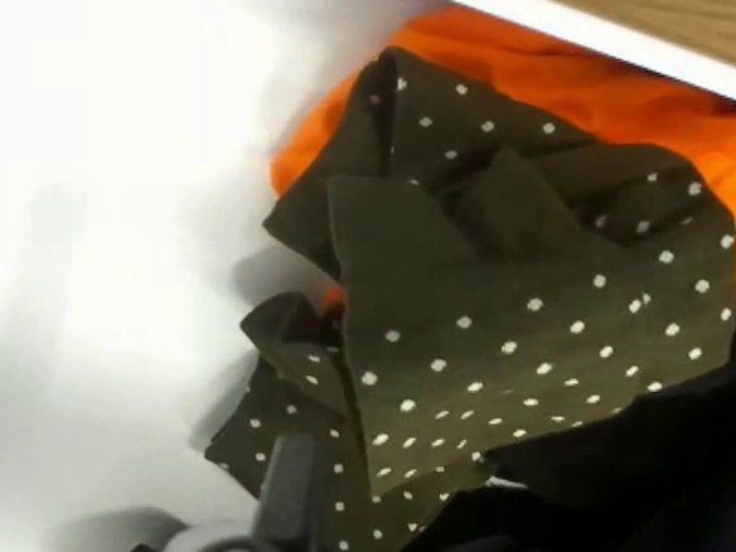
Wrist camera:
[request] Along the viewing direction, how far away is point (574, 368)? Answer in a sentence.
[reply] The camera sees point (574, 368) at a depth of 0.263 metres.
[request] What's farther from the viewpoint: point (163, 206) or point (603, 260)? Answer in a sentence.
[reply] Of point (163, 206) and point (603, 260), the one sitting further away is point (163, 206).
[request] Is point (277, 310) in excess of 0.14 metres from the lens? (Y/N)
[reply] Y
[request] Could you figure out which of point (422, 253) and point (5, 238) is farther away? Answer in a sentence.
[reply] Between point (5, 238) and point (422, 253), the one that lies farther from the camera is point (5, 238).
